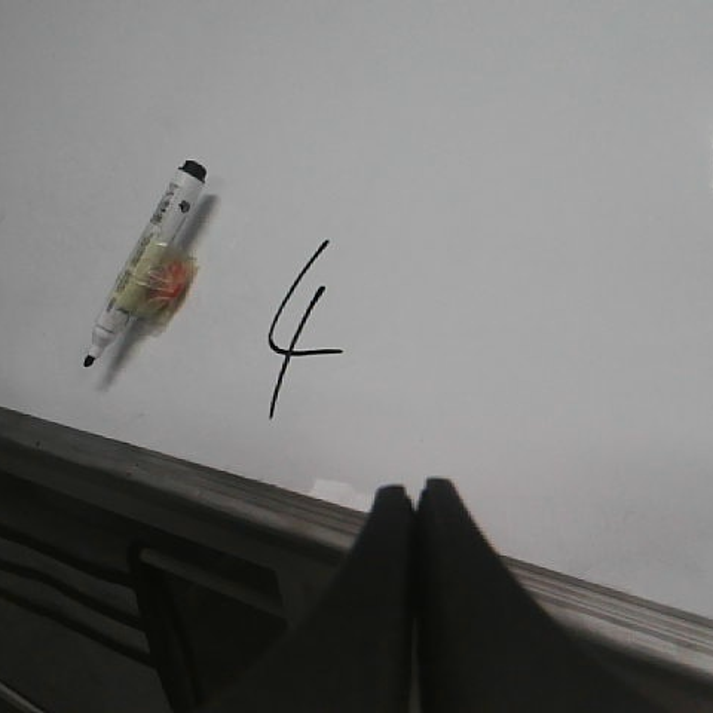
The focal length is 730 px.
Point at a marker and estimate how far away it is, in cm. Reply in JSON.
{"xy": [181, 193], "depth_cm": 41.4}
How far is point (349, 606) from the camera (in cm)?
7.9
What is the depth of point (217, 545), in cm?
38.3
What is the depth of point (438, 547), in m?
0.09
